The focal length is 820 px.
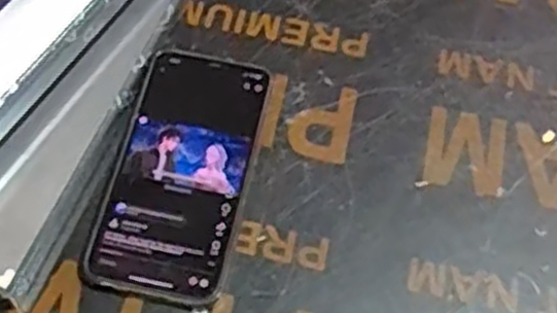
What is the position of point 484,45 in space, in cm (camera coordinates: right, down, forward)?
(13.4, -7.2, 54.1)

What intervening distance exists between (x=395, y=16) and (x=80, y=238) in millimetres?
253

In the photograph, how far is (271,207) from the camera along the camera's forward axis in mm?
470

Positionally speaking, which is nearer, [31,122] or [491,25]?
[31,122]

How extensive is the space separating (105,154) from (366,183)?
0.154 m

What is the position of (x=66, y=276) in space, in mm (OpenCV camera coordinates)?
(-116, 65, 443)

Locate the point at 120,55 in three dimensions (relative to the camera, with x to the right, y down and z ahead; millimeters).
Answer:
(-97, -62, 506)

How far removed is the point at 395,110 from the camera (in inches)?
20.14

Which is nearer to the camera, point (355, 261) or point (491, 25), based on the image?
point (355, 261)

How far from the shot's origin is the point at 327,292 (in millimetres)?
452

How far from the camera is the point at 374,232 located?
0.471m

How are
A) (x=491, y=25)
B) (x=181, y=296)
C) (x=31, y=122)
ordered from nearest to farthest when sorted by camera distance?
(x=181, y=296) < (x=31, y=122) < (x=491, y=25)

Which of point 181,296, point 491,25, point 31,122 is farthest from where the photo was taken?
point 491,25

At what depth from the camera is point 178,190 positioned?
18.30 inches

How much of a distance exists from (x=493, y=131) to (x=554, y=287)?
0.342 ft

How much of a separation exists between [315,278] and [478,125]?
146 mm

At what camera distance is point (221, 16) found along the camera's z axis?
0.538 meters

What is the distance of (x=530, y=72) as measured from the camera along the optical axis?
53.3 cm

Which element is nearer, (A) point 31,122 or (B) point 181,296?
(B) point 181,296

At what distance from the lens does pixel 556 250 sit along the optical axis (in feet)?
1.545

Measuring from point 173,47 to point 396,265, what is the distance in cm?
19.0

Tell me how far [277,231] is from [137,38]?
15.0 cm

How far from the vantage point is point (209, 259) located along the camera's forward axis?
1.460 feet
